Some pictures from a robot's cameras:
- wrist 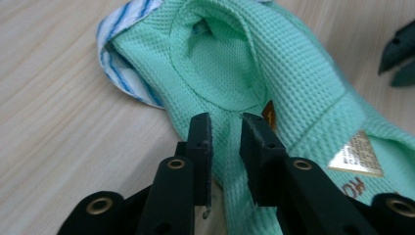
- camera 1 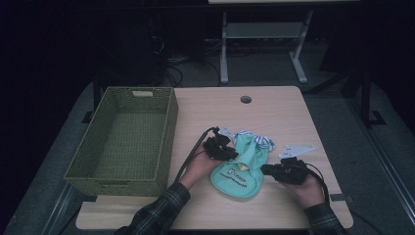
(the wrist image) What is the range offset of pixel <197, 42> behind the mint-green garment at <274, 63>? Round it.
The gap is 3 centimetres.
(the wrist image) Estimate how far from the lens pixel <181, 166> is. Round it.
It's 7 centimetres away.
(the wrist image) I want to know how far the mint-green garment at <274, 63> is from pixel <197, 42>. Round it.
About 6 centimetres, straight-line.
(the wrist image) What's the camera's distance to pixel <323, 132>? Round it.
Estimated at 9 centimetres.
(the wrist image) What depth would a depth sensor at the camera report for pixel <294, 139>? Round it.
9 centimetres.
